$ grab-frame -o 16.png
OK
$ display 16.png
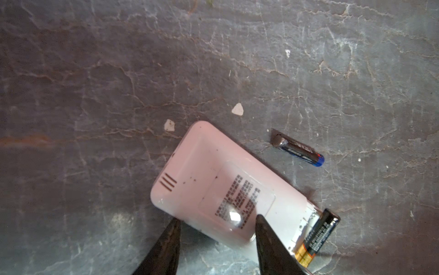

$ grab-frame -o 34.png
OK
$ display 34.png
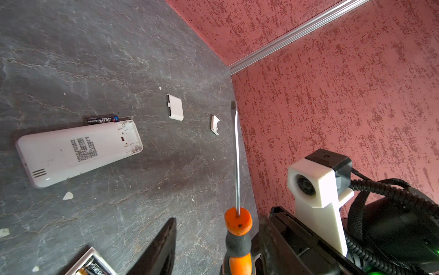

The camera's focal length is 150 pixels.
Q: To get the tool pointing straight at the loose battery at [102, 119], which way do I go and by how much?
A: left by 6.5 inches, then up by 0.3 inches
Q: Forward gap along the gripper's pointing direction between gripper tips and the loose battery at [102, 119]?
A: 6.0 inches
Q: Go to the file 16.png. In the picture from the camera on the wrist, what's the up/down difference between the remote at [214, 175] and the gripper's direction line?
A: up by 1.1 inches
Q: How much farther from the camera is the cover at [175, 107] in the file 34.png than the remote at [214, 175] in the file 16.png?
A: 10.9 inches
